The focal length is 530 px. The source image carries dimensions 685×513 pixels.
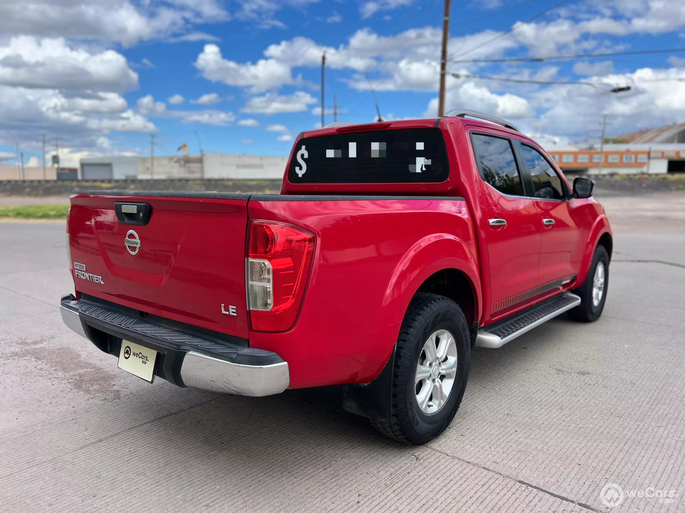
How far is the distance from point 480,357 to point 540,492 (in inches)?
81.2

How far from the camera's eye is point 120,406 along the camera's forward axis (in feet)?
11.8

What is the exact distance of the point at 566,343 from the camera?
507 centimetres

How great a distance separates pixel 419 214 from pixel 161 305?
146 cm

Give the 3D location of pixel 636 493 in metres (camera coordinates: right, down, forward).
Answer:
(1.43, 1.15, 2.59)

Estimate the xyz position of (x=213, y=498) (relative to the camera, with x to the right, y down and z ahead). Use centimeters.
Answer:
(-62, 116, 256)

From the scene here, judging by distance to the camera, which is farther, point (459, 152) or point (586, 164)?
point (586, 164)

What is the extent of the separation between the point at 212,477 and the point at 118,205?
1.52m

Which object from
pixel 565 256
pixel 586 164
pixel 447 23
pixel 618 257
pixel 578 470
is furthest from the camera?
pixel 586 164

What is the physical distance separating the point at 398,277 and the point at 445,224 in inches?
23.6

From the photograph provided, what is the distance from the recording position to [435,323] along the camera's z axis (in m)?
3.00

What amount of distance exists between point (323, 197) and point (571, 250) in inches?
132

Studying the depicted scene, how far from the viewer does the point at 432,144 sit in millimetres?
3689

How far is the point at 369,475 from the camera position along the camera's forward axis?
9.10 ft

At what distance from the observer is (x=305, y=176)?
14.8 ft

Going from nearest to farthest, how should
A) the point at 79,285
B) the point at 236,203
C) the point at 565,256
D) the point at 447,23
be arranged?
the point at 236,203
the point at 79,285
the point at 565,256
the point at 447,23

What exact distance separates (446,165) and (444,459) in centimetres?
186

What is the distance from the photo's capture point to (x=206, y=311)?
2547 mm

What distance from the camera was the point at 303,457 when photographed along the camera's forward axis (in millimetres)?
2957

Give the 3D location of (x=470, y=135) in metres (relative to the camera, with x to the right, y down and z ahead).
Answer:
(0.90, -0.85, 3.74)

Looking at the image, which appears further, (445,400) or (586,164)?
(586,164)

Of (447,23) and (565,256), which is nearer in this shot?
(565,256)

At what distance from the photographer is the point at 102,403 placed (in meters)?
3.64
